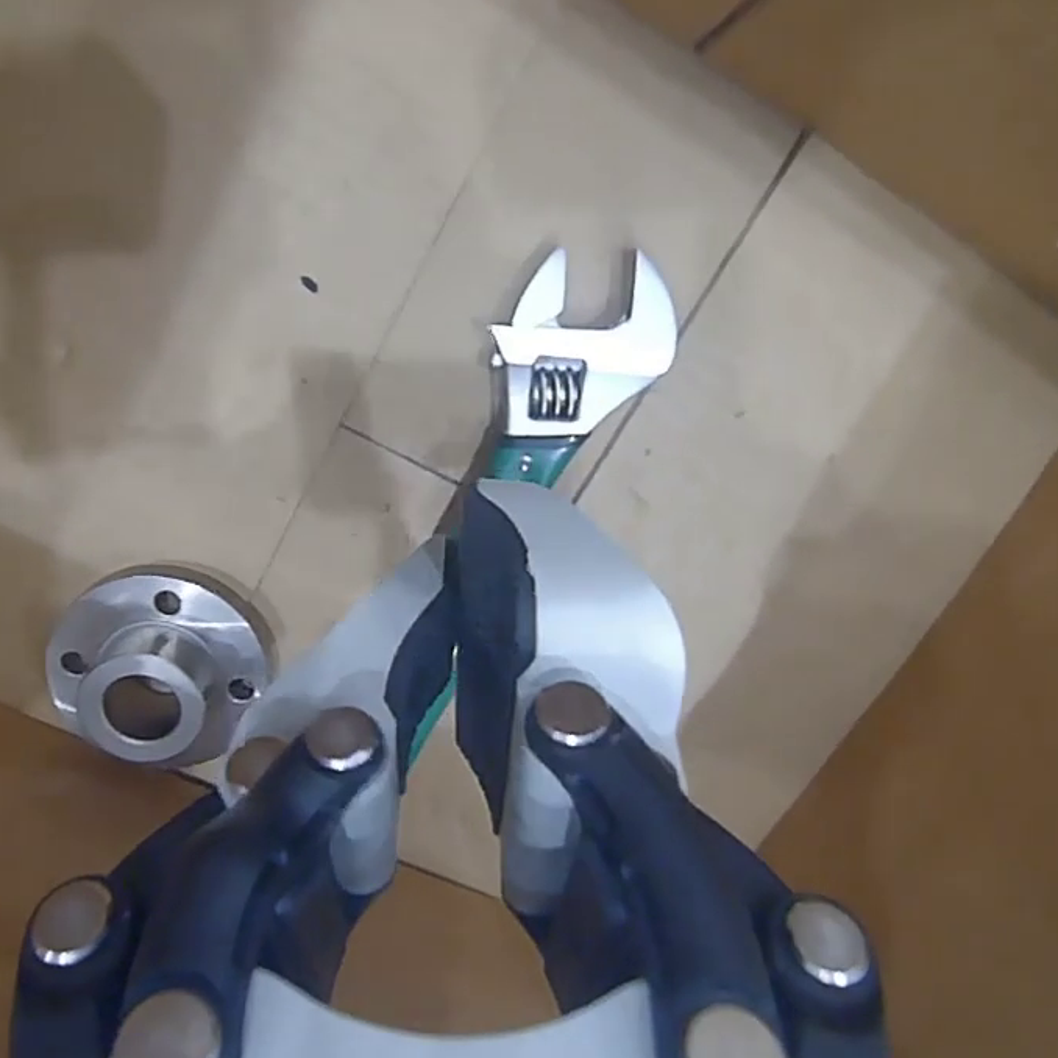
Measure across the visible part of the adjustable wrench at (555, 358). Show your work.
Actual size ≈ 3.4 cm
Edge pixels: (512, 315), (611, 414)
Apparent size = √((611 − 512)² + (414 − 315)²) = 140 px
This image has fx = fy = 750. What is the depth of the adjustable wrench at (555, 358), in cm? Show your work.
Depth = focal length × actual size ÷ apparent size = 750 × 3.4 ÷ 140 = 18.2 cm
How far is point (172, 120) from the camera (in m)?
0.165
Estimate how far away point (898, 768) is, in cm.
21.2
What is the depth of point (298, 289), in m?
0.178
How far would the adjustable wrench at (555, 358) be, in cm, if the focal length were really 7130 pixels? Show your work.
Depth = focal length × actual size ÷ apparent size = 7130 × 3.4 ÷ 140 = 173.2 cm
